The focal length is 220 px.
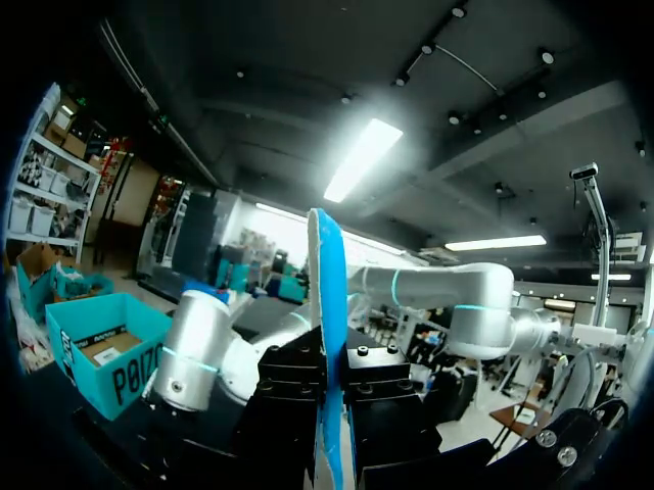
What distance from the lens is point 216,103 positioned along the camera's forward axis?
2.28 metres

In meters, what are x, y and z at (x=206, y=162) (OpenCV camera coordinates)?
(-2.608, -1.825, 3.647)

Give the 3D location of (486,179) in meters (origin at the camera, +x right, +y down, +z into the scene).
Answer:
(2.033, -0.950, 2.210)

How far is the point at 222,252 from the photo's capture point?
70.07 inches

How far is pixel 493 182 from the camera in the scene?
2199mm

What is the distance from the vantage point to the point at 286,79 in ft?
6.08

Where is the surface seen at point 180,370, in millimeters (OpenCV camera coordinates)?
(-227, 177, 224)

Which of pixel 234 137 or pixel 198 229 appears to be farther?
pixel 234 137

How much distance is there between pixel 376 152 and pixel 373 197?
197.8 cm

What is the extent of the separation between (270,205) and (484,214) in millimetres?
4215

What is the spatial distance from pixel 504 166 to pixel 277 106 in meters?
2.96

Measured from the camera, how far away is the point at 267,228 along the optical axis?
4.68 metres

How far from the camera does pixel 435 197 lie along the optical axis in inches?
121.69

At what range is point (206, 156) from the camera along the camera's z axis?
135.00 inches

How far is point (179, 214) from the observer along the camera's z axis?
3.02m

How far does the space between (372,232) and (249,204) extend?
2868 millimetres

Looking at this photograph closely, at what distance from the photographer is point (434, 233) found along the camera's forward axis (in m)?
4.33

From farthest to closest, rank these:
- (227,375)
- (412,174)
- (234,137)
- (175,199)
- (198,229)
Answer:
(234,137) > (175,199) > (412,174) > (198,229) > (227,375)

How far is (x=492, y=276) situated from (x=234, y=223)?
5.07 meters

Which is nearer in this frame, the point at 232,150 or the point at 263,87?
the point at 263,87

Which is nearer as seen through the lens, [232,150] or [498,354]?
[498,354]

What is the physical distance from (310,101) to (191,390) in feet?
9.15

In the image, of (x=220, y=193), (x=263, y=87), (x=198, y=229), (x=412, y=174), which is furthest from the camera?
(x=220, y=193)
